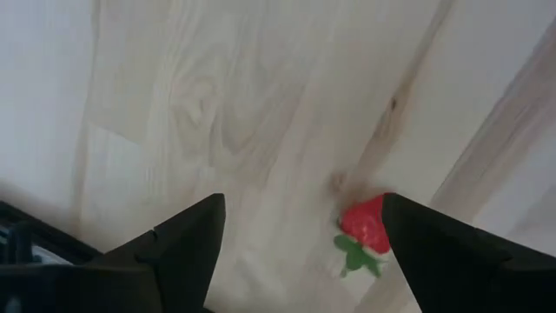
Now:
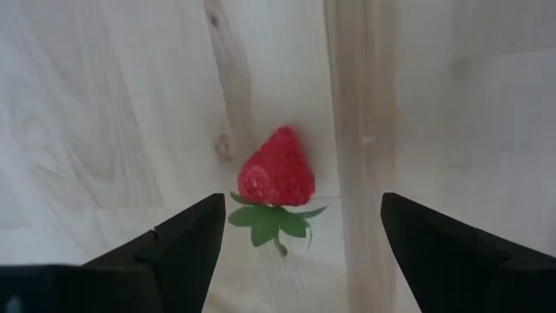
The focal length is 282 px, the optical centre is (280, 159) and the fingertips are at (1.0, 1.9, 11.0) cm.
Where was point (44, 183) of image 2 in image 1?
[179, 123]
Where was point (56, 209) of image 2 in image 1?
[172, 145]
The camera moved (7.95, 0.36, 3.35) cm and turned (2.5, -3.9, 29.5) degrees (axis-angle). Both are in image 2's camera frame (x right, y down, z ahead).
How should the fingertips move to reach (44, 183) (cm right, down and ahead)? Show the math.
Same point in image 1: (179, 123)
Lens distortion: small
Corrected for the turn = (179, 123) rotated by (-2.5, 3.9, -29.5) degrees = (198, 184)
Parallax in x = 198 − 44 = 154 px
Pixels from centre = 198 − 280 = -82 px
Depth = (focal length × move right − pixels from centre × move ahead) ÷ parallax = (282 × 7.95 − (-82) × 3.35) ÷ 154 = (2241.9 − (-274.7)) ÷ 154 = 2516.6 ÷ 154 = 16.3 cm
Right of the camera ≈ -13.8 cm
Down from the camera ≈ 1.4 cm
Offset = (right, down, depth) − fingertips = (-13.8, 1.4, 16.3) − (1.0, 1.9, 11.0) = (-14.8, -0.5, 5.3) cm
If I closed now, would that point be between the fingertips? no
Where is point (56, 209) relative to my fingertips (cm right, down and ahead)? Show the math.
Same point in image 1: (172, 145)
Lens distortion: small
Corrected for the turn = (172, 145) rotated by (-2.5, 3.9, -29.5) degrees = (202, 206)
Parallax in x = 202 − 56 = 146 px
Pixels from centre = 202 − 280 = -78 px
Depth = (focal length × move right − pixels from centre × move ahead) ÷ parallax = (282 × 7.95 − (-78) × 3.35) ÷ 146 = (2241.9 − (-261.3)) ÷ 146 = 2503.2 ÷ 146 = 17.1 cm
Right of the camera ≈ -13.8 cm
Down from the camera ≈ 3.1 cm
Offset = (right, down, depth) − fingertips = (-13.8, 3.1, 17.1) − (1.0, 1.9, 11.0) = (-14.8, 1.2, 6.1) cm
If I closed now, would that point be between the fingertips? no
